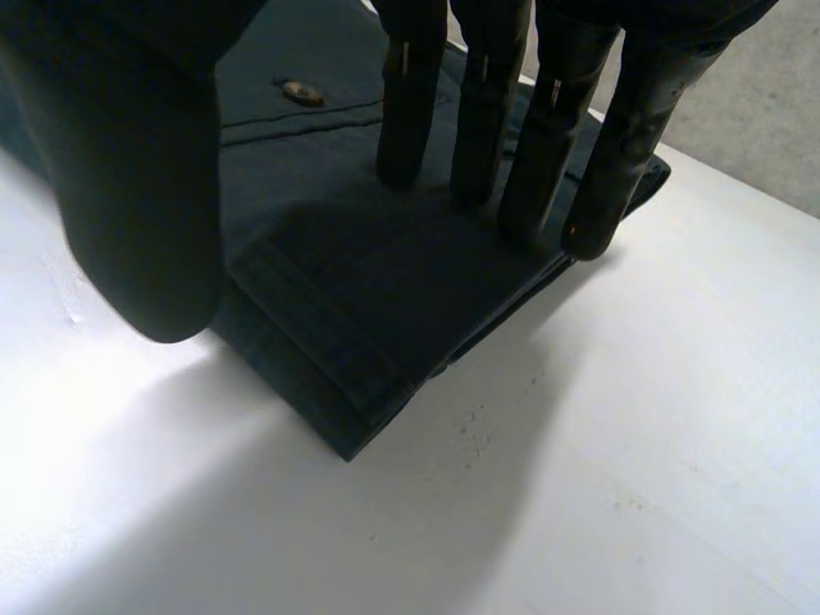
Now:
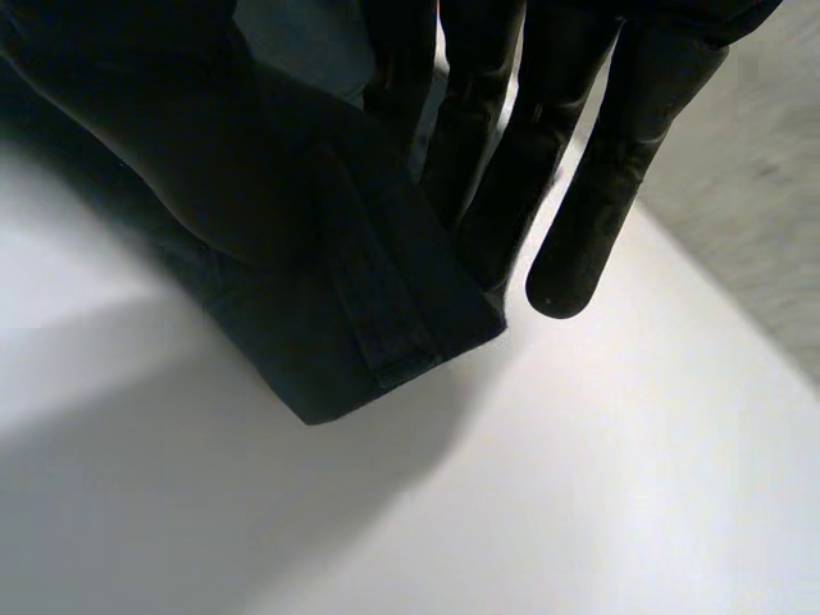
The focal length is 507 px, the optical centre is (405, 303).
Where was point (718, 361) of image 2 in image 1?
out of view
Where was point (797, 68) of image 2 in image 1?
out of view
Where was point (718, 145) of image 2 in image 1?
out of view
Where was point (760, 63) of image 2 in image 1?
out of view
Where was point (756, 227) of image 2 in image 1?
out of view
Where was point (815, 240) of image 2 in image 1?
out of view
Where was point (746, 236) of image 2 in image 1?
out of view
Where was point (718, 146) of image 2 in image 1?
out of view
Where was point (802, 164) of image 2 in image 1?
out of view
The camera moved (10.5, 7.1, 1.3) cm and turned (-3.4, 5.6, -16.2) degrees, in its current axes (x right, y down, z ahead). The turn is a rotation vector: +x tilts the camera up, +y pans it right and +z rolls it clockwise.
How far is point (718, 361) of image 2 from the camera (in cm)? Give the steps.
In image 1: out of view, so can't triangulate
Estimated depth ≈ 47.7 cm
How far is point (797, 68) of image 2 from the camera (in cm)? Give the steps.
In image 1: out of view, so can't triangulate
Estimated depth ≈ 46.3 cm
